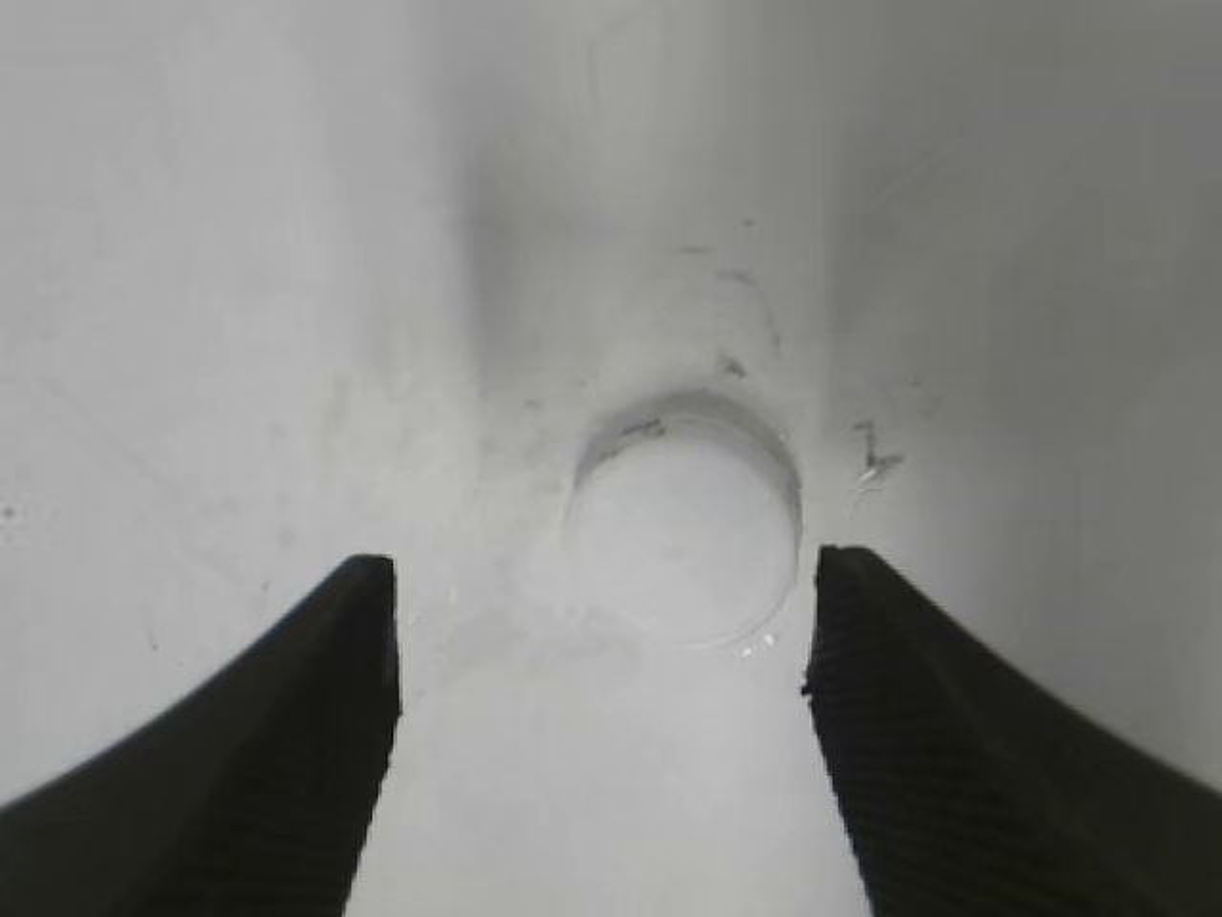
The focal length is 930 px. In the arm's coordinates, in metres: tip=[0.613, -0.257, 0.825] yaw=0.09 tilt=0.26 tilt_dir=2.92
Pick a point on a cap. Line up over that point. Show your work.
Cap: pixel (684, 520)
Where the gripper would land: (653, 511)
Gap right in the image ≈ 0.005 m
Gap up in the image ≈ -0.001 m
Image right, in the arm's axes = (cos(yaw), sin(yaw)) = (cos(0.09), sin(0.09)) = (0.996, 0.090)
Image up, in the arm's axes = (-sin(yaw), cos(yaw)) = (-0.090, 0.996)
Move = gap right × image right + gap up × image up = 0.005 × (0.996, 0.090) + (-0.001) × (-0.090, 0.996) = (0.005, -0.001) m
Target = tip + move = (0.613, -0.257) + (0.005, -0.001) = (0.618, -0.258) m
Distance to move = √(0.005² + (-0.001)²) = 0.005 m
Lined up before moving (within 0.02 m)? 0.005 < 0.02, so yes
